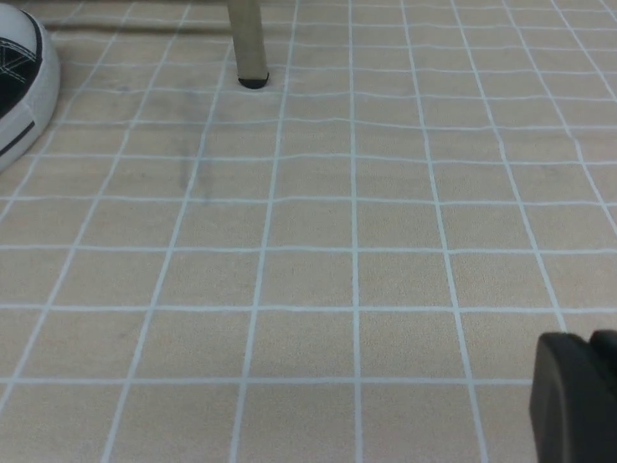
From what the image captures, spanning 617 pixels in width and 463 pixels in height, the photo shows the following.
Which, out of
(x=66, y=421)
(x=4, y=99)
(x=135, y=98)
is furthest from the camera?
(x=135, y=98)

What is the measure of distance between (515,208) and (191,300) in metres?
0.184

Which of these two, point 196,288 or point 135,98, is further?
point 135,98

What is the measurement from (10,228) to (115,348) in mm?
108

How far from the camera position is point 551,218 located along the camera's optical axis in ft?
1.037

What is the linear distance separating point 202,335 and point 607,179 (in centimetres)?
25.0

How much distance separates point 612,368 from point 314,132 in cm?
29.7

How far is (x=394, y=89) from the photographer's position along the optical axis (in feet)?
1.380

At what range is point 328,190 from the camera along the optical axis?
0.339m

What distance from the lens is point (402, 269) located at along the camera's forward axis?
29.2 cm

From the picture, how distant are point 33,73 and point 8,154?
0.180 feet

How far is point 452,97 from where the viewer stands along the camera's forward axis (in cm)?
41.1

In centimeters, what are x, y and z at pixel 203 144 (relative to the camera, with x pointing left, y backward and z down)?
(6.6, -37.4, -5.5)

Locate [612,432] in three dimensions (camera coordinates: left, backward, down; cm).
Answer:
(-4.1, -7.7, 2.7)

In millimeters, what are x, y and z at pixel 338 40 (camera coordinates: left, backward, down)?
(-25, -477, -156)

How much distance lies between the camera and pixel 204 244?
0.309 m

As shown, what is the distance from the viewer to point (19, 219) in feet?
1.073

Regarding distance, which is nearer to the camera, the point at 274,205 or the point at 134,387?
the point at 134,387

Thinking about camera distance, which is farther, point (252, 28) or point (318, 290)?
point (252, 28)

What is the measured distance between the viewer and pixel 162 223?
32.2cm

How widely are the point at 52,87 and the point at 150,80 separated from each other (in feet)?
0.221

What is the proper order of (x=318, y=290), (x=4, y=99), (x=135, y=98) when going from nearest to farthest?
(x=318, y=290) → (x=4, y=99) → (x=135, y=98)

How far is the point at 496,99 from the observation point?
1.340ft
